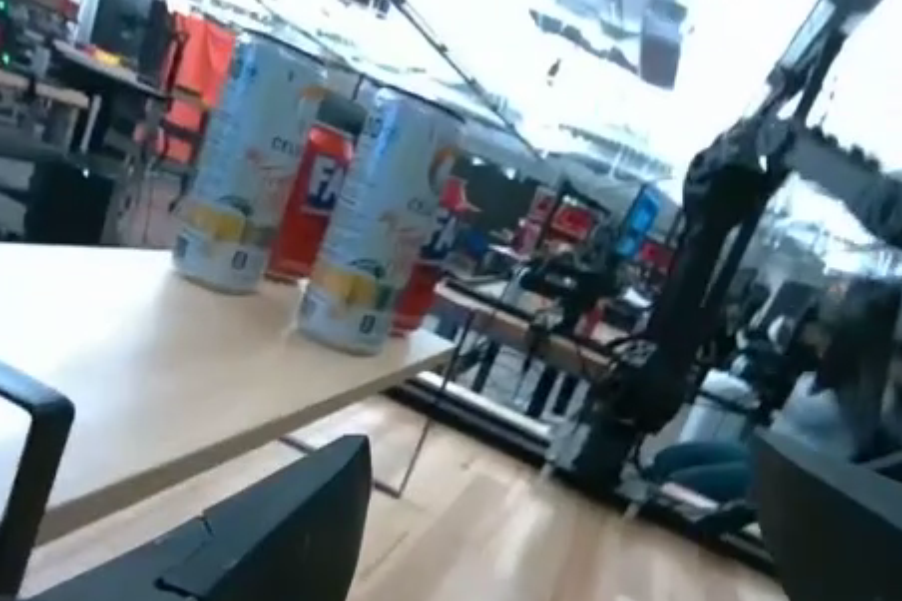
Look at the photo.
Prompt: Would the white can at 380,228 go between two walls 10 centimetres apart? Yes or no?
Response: yes

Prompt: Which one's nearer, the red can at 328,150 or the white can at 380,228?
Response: the white can

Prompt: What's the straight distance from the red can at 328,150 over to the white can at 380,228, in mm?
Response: 136 millimetres

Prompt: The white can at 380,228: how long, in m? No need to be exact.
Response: 0.15 metres

